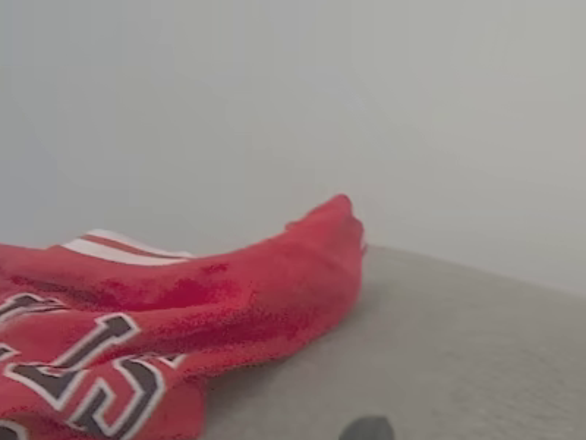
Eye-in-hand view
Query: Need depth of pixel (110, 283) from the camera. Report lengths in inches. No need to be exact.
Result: approx. 15 inches
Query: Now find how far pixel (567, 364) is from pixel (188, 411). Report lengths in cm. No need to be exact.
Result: approx. 17 centimetres
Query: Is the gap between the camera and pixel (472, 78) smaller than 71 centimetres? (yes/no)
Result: yes
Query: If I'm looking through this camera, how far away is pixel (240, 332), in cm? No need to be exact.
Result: approx. 37 centimetres
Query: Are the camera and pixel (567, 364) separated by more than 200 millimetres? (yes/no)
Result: yes
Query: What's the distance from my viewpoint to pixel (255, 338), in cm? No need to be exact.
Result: approx. 38 centimetres
